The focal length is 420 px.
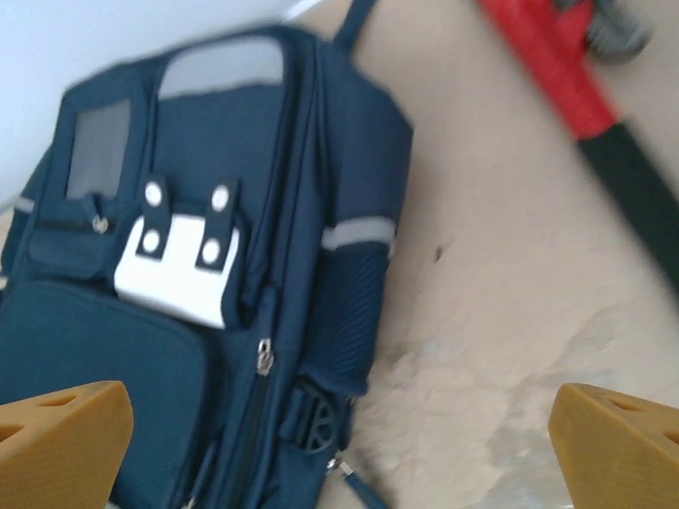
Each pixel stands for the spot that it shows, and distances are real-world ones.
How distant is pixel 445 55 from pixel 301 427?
25.0cm

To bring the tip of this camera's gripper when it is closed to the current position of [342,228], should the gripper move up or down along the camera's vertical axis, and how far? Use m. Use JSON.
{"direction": "up", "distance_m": 0.046}

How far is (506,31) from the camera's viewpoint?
25.2 cm

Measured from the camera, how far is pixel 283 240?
0.784ft

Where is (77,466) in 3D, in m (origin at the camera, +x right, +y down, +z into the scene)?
(-0.049, 0.040, 0.078)

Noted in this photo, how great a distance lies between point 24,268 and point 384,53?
34.8cm

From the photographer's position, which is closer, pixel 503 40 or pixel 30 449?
pixel 30 449

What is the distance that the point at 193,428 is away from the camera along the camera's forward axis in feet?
0.71

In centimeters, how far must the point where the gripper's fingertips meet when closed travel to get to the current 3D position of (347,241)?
12.3

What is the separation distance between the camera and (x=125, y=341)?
0.26 metres

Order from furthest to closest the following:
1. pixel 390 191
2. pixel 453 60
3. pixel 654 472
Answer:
pixel 453 60 → pixel 390 191 → pixel 654 472

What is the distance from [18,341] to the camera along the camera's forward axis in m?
0.32

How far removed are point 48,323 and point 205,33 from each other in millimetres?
319

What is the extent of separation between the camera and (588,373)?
0.641 feet

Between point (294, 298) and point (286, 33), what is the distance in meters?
0.17

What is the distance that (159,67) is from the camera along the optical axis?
0.32m

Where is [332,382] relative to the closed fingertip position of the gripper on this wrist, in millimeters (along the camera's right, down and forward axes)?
(-3, 29, 107)

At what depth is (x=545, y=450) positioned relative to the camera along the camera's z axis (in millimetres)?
194

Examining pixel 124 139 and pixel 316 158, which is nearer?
pixel 316 158

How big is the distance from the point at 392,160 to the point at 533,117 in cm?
9.5

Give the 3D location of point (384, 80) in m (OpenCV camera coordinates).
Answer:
(0.034, -0.124, 0.300)

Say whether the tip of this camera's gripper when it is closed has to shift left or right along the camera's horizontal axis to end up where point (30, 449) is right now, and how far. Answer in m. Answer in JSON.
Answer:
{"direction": "left", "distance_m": 0.050}

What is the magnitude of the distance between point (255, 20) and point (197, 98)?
20.7 centimetres

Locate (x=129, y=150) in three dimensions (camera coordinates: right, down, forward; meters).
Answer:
(-0.161, -0.079, 0.324)

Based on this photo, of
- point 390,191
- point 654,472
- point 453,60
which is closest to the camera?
point 654,472

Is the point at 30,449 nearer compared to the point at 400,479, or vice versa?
the point at 30,449

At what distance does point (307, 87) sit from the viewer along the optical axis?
0.25 metres
